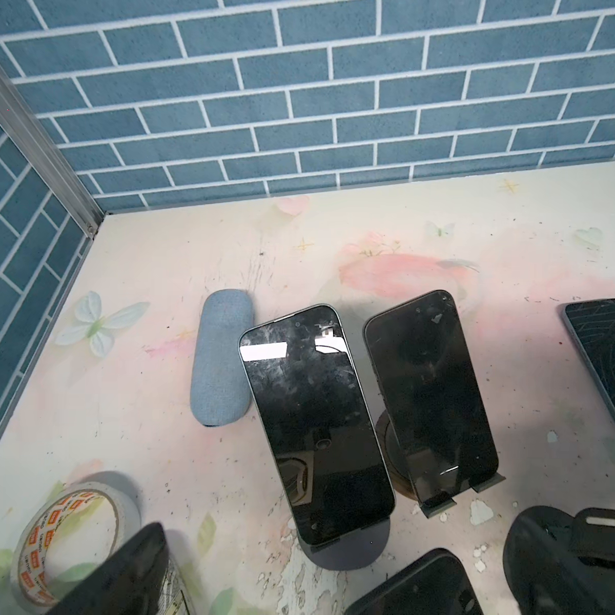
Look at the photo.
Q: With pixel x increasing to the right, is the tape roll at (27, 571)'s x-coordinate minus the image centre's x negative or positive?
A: negative
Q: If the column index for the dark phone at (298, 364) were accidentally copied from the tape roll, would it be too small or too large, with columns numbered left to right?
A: too small
